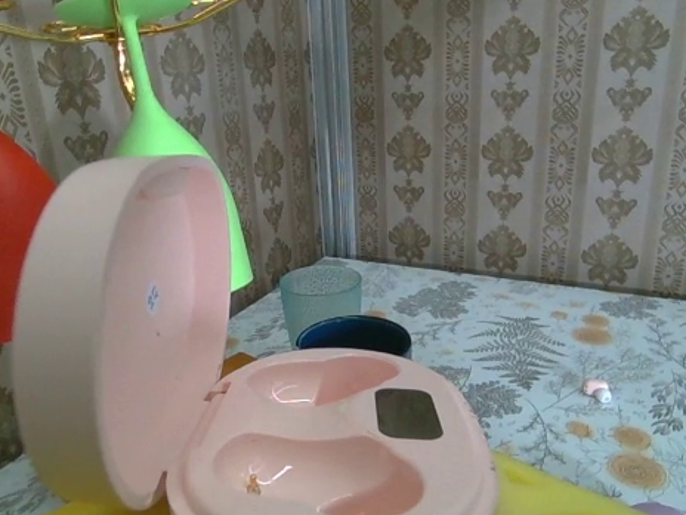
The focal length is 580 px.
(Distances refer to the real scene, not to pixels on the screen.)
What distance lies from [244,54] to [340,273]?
32.0 cm

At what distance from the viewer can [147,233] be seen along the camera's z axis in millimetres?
80

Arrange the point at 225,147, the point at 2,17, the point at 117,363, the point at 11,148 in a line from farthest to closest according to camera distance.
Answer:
the point at 225,147 > the point at 2,17 > the point at 11,148 > the point at 117,363

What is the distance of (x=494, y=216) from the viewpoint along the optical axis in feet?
2.696

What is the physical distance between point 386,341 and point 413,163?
1.428 feet

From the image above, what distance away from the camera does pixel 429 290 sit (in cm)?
75.5

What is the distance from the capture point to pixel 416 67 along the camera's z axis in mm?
806

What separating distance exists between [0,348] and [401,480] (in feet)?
1.603

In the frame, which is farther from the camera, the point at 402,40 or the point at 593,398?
the point at 402,40

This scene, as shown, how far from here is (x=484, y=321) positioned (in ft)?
2.169

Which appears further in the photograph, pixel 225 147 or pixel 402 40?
pixel 402 40

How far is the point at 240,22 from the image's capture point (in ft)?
2.261

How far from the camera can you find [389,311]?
699mm

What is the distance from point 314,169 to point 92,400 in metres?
0.846

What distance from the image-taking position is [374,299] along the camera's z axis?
2.415 feet

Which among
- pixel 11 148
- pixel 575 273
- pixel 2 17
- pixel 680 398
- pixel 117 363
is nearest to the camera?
pixel 117 363

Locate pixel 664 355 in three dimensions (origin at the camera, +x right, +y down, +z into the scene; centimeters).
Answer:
(31.8, 9.7, 57.1)

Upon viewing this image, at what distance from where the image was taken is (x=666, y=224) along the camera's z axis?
2.377 feet

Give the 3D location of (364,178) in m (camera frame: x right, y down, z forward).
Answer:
(0.033, -0.121, 0.896)

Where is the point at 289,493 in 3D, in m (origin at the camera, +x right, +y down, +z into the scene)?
(-0.006, 0.027, 0.066)

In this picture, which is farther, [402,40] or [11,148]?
[402,40]

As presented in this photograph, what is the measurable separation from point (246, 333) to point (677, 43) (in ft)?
1.936
